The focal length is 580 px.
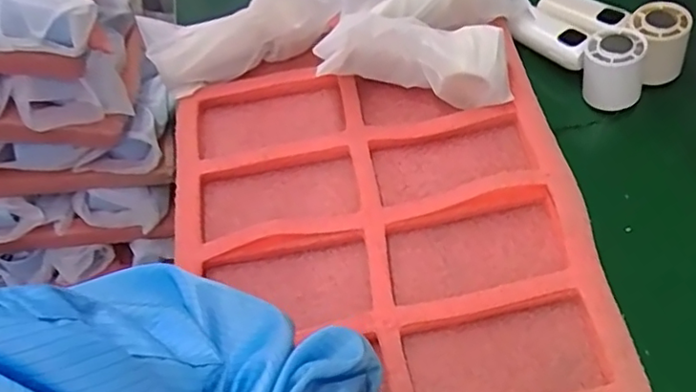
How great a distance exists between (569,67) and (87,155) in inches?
19.74

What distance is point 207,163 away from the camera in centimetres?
54.8

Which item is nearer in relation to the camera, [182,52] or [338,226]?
[338,226]

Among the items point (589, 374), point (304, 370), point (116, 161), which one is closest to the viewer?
point (304, 370)

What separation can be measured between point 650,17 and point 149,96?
1.806ft

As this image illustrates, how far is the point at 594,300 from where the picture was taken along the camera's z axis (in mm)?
412

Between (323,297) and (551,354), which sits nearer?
(551,354)

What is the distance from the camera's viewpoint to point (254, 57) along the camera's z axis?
595 mm

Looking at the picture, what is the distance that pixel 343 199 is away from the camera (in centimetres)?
52.1

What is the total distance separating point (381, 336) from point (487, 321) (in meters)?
0.081

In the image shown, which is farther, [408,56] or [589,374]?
[408,56]

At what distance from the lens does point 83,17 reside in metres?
0.532

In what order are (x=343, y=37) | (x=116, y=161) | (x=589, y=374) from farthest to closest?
(x=116, y=161) > (x=343, y=37) > (x=589, y=374)

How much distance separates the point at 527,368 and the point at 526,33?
34.0cm

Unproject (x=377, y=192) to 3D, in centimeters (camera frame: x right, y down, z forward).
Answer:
(2.7, -0.3, 51.1)

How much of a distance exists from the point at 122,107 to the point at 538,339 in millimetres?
465

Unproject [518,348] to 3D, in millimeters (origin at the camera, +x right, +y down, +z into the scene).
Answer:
(127, 113, 418)

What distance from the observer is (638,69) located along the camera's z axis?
0.516 m

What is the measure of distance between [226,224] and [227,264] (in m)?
0.035

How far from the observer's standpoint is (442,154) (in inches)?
20.91

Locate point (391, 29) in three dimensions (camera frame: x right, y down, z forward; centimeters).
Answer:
(4.0, -14.7, 52.4)

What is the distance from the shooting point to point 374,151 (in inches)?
21.18

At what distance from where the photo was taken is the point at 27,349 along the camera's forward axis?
0.228 m
